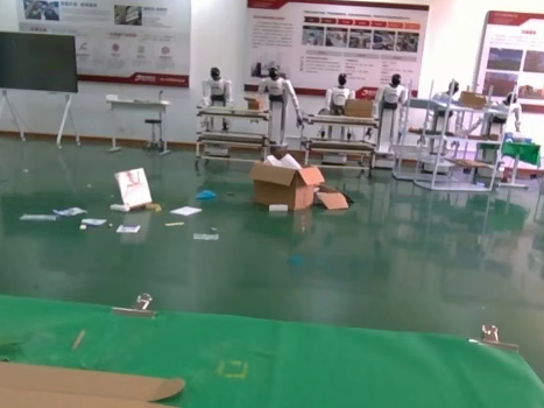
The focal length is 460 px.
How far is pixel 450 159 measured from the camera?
20.924ft

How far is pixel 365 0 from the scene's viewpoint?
6448mm

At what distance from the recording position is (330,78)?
673.8 cm

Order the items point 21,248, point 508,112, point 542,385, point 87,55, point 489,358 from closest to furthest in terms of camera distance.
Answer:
point 542,385 < point 489,358 < point 21,248 < point 508,112 < point 87,55

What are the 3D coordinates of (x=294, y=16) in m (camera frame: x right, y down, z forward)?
(0.315, -2.609, 6.566)

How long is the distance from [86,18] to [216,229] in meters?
4.42

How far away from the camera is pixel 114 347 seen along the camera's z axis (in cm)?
65.7

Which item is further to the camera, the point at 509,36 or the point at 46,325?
the point at 509,36

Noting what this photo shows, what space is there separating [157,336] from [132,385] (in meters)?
0.13

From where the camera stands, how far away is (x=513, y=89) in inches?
245.29

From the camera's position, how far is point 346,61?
6660 mm

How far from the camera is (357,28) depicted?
654.2 cm

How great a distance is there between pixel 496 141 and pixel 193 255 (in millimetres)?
4669

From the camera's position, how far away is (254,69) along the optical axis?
6764mm

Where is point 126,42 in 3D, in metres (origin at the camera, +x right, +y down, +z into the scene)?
(-2.066, -2.285, 6.720)

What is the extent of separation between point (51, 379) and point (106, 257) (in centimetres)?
274.2

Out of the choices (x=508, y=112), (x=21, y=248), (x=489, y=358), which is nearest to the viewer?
(x=489, y=358)

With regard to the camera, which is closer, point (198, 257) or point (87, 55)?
point (198, 257)

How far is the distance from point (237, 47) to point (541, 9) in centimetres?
415.2

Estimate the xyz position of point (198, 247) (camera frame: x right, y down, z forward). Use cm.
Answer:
(-55.7, 33.6, 349.0)

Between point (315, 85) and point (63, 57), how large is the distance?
3.61 m

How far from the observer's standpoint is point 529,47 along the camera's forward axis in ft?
19.96
